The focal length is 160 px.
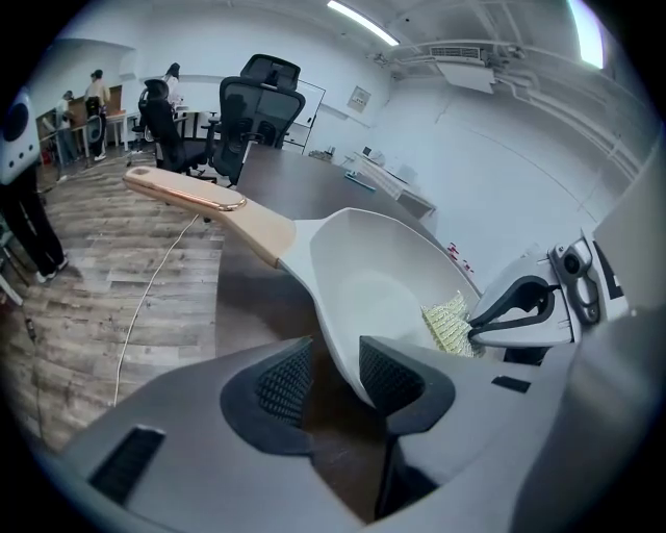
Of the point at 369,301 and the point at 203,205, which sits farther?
the point at 369,301

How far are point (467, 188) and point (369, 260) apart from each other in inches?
113.00

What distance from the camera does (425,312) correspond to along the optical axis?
0.13 meters

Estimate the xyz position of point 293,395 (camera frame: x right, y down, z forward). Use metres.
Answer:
(-0.026, 0.086, 0.083)

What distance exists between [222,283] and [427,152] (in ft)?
12.23

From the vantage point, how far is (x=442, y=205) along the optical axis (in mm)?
2247

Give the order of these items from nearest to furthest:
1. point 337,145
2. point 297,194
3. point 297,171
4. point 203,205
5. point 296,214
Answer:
1. point 203,205
2. point 296,214
3. point 297,194
4. point 297,171
5. point 337,145

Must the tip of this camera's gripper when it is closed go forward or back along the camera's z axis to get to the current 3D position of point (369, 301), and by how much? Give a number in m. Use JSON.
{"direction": "forward", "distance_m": 0.115}

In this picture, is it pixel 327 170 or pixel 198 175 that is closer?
pixel 327 170

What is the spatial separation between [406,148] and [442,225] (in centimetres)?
201.9

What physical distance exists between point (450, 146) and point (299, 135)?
338.9 cm

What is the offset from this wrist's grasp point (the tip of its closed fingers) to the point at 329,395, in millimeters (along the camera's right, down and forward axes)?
(-13, 83, 24)

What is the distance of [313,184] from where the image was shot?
514 mm

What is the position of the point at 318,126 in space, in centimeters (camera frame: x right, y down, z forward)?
(-38.8, -350.6, 328.3)

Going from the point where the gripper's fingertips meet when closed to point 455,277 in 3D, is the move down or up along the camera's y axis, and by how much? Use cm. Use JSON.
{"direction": "up", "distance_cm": 2.8}

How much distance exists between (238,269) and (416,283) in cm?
28.3

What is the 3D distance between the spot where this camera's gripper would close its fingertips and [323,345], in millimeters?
76

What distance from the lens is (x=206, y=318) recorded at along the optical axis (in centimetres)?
72.3

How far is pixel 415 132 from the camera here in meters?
2.63

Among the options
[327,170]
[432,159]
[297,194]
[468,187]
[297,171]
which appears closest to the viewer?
[297,194]

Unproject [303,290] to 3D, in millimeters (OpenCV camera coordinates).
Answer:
(-42, 39, 211)

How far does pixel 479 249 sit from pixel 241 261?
2.72 metres

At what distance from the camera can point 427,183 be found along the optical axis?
2.48m

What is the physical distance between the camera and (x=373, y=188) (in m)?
0.80

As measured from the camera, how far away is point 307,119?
294.5cm

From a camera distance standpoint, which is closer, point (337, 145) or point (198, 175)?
point (198, 175)

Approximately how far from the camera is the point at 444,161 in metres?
2.18
